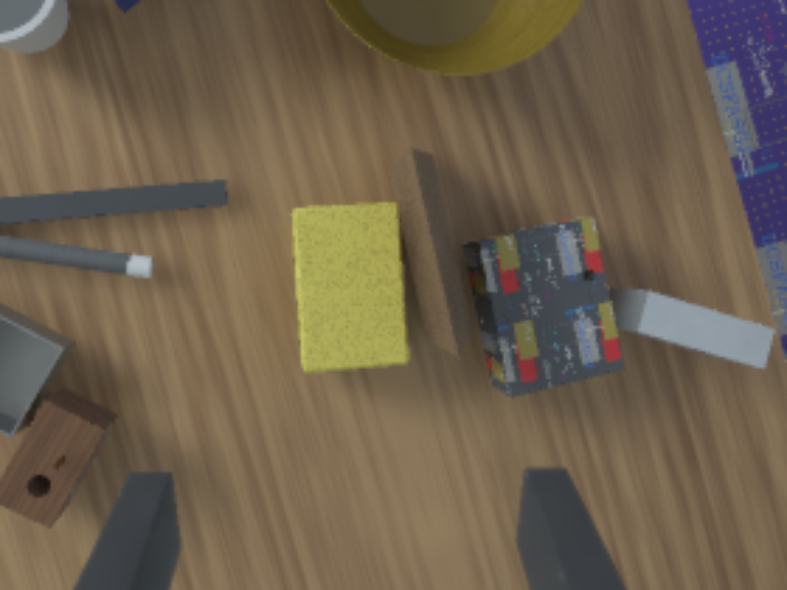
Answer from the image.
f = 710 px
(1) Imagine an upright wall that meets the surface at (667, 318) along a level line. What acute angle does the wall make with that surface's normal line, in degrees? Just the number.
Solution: 0
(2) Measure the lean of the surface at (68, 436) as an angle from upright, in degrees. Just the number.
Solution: 90
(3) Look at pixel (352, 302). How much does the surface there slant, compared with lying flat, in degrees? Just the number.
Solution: 0
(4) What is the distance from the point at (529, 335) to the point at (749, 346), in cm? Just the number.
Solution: 14.1
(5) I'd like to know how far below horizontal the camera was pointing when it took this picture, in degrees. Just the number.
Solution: 79
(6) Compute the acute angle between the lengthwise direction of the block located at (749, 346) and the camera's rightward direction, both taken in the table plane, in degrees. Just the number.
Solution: 17
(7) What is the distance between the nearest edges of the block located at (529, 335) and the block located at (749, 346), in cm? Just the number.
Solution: 0.8
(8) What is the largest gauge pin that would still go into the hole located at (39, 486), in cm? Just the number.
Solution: 1.3
